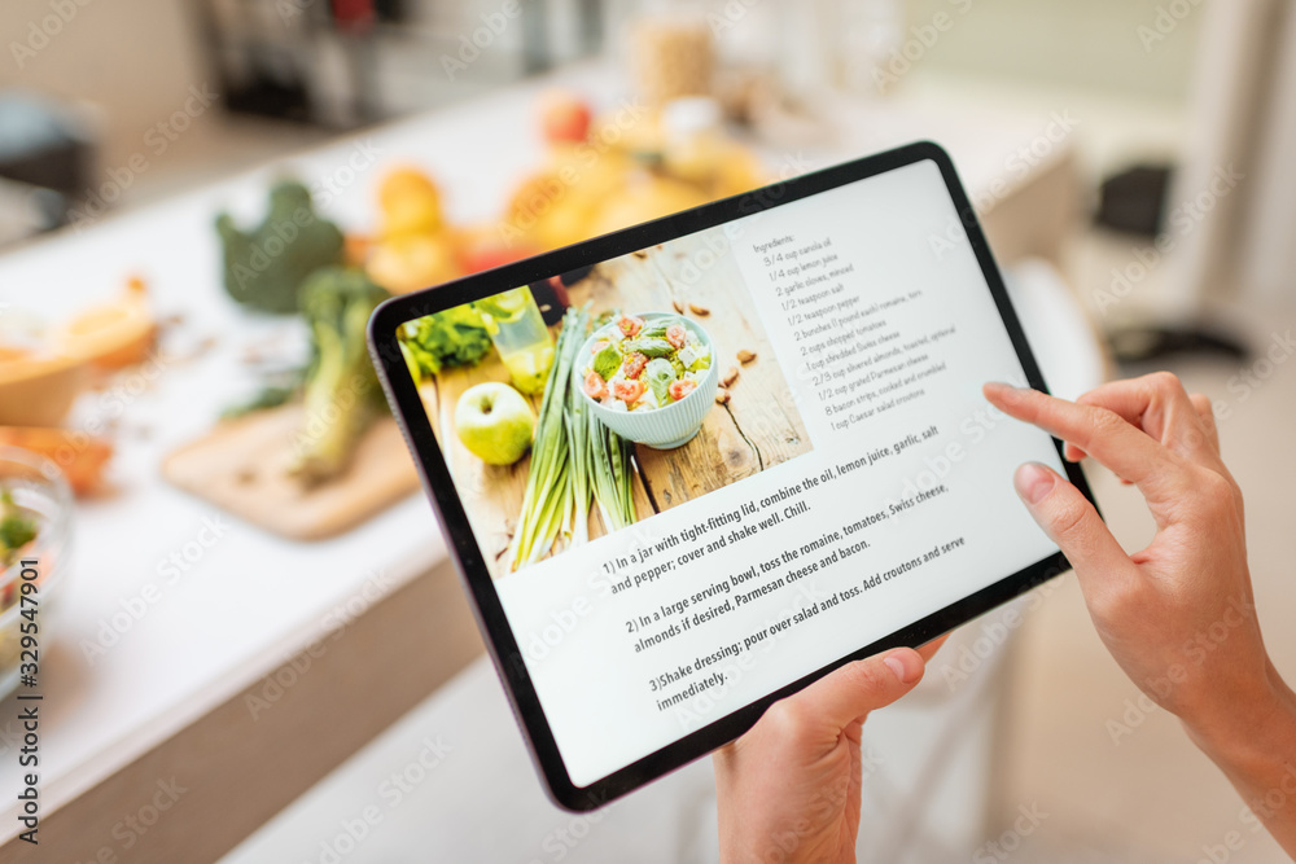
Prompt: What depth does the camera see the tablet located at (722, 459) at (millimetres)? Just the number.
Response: 470

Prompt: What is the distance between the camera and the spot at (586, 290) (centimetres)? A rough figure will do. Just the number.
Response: 46

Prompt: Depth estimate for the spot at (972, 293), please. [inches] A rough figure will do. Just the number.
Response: 20

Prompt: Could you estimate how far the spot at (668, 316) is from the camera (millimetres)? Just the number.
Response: 472

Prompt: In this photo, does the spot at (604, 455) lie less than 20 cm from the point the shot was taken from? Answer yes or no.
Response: no

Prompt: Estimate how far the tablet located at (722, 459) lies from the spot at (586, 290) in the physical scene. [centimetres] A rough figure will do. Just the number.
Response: 8

